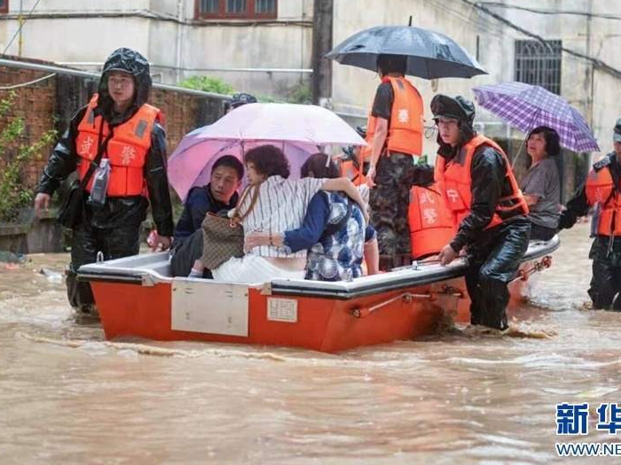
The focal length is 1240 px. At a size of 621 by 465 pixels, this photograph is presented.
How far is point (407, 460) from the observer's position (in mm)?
5087

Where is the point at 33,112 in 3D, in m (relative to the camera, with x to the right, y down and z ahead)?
(-3.10, -1.34, 13.88)

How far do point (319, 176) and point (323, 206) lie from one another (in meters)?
0.24

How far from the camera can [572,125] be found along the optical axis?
1083cm

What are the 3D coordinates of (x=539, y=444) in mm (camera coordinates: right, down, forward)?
(1000, 925, 5426)

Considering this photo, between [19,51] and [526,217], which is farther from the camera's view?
[19,51]

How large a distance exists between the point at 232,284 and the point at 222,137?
1.08m

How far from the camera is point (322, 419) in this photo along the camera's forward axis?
19.0 feet

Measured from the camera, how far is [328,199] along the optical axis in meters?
7.73

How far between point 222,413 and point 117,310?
213cm

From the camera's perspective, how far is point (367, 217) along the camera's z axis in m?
8.18

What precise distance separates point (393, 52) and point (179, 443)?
5193 millimetres

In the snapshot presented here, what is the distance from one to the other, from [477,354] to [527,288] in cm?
319

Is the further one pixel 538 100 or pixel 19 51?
pixel 19 51

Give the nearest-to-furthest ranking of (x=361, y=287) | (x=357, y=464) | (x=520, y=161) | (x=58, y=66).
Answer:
1. (x=357, y=464)
2. (x=361, y=287)
3. (x=58, y=66)
4. (x=520, y=161)

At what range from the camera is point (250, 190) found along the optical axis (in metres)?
7.80

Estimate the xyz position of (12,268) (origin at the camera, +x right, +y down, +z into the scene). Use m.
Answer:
(-2.94, 0.36, 12.25)

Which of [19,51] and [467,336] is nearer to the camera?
[467,336]

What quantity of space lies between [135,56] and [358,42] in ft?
7.68

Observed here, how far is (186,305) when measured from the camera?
759 cm

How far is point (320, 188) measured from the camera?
771 cm

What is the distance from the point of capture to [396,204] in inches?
380

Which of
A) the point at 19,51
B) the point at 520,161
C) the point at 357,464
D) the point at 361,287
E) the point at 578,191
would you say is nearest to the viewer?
the point at 357,464
